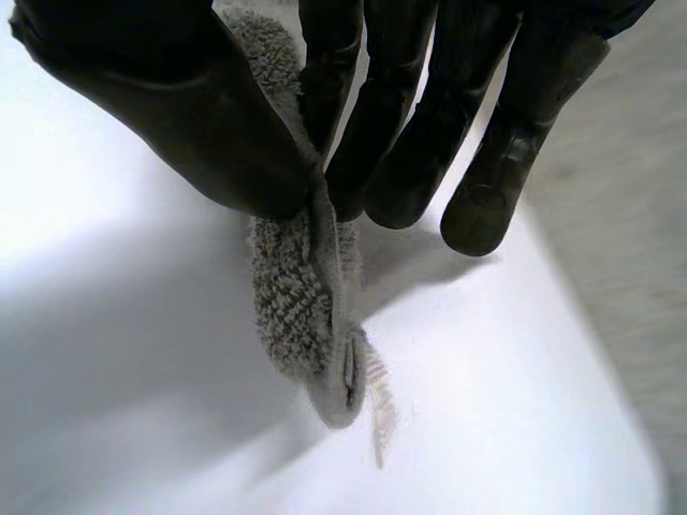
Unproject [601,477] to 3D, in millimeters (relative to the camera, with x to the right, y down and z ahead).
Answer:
(276, 237, 442)

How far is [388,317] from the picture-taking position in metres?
0.311

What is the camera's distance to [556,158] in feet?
1.964

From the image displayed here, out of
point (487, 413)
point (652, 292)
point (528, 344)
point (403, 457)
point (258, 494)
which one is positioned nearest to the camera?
point (258, 494)

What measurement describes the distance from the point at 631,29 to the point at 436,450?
55.6 cm

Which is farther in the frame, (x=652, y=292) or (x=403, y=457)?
(x=652, y=292)

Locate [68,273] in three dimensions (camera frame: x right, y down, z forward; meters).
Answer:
(-0.120, 0.008, 0.186)

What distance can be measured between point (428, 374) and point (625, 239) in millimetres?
417

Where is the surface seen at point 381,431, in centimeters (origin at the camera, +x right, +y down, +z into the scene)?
(2.6, 11.2, 26.5)

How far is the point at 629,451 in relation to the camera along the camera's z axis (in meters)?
0.519

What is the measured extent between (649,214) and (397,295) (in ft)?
1.382

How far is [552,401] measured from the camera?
429 mm

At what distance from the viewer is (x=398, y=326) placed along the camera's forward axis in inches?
12.38

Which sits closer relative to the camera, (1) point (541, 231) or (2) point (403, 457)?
(2) point (403, 457)

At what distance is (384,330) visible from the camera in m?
0.303

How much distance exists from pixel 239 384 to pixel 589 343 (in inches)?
20.94

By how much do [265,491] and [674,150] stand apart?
0.593 meters

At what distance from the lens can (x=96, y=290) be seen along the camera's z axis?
0.190 meters

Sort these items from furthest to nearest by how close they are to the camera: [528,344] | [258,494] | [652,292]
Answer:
[652,292]
[528,344]
[258,494]

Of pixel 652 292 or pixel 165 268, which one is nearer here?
pixel 165 268

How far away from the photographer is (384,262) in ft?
1.089

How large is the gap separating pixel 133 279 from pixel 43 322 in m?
0.040

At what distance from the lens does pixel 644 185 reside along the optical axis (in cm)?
53.7
